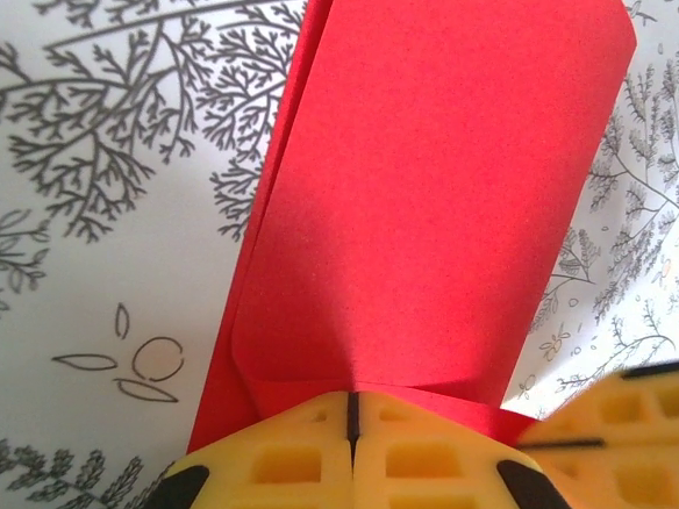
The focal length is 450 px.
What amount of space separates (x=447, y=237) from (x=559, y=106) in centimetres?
5.0

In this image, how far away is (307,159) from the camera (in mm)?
75

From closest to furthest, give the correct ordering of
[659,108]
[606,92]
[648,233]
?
1. [606,92]
2. [659,108]
3. [648,233]

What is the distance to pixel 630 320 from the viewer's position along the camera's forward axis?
0.622ft

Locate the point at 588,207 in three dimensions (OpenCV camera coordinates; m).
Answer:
(0.079, -0.015, 0.141)

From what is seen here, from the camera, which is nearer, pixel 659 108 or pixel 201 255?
pixel 201 255

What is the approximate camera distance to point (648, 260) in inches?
7.29

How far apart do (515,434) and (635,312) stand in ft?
0.35

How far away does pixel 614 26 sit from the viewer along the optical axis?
123mm

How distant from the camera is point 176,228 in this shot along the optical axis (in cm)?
6.4

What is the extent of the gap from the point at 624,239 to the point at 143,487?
0.17m

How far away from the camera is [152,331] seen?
6.6 cm

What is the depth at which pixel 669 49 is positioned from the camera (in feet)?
0.49

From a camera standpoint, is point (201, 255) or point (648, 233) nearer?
point (201, 255)

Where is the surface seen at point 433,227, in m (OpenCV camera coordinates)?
(0.020, -0.006, 0.098)

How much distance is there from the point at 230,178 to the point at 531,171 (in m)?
0.08

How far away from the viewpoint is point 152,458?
7.1 centimetres

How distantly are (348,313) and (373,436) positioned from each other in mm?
25

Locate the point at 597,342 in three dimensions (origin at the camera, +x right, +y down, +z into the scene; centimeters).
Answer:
(9.9, 3.4, 17.3)

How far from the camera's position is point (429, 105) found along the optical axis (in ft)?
0.29

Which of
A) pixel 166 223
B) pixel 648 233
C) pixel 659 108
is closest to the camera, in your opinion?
pixel 166 223

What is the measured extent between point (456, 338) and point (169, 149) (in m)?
0.08

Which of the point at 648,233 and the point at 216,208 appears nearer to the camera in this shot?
the point at 216,208
